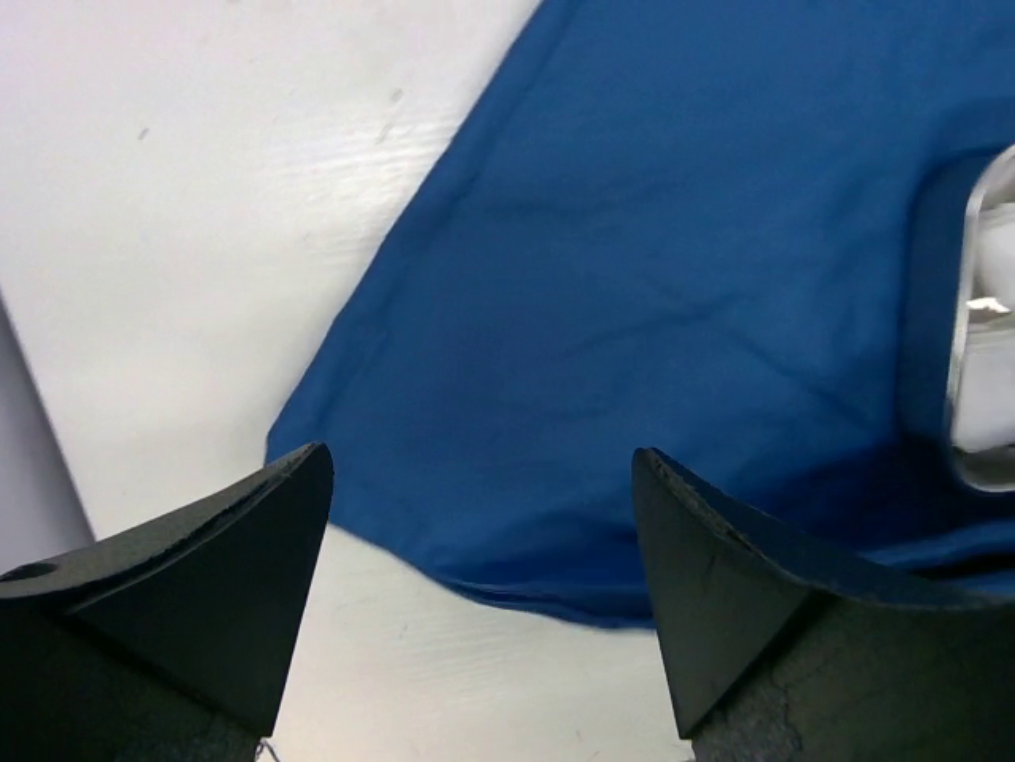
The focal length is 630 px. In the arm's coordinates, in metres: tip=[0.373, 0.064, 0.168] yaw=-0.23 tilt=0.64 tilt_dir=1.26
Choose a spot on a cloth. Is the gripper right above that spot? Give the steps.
Cloth: at (651, 250)
Where the gripper would land: (480, 345)
Gap right in the image ≈ 0.080 m
Gap up in the image ≈ 0.044 m
Image right, in the arm's axes = (cos(yaw), sin(yaw)) = (cos(-0.23), sin(-0.23)) = (0.974, -0.228)
Image up, in the arm's axes = (-sin(yaw), cos(yaw)) = (0.228, 0.974)
Move = gap right × image right + gap up × image up = 0.080 × (0.974, -0.228) + 0.044 × (0.228, 0.974) = (0.088, 0.025) m
Target = tip + move = (0.373, 0.064) + (0.088, 0.025) = (0.461, 0.089) m
Length of the move = √(0.088² + 0.025²) = 0.091 m
Lined up (within 0.02 m)? 0.091 ≥ 0.02, so no
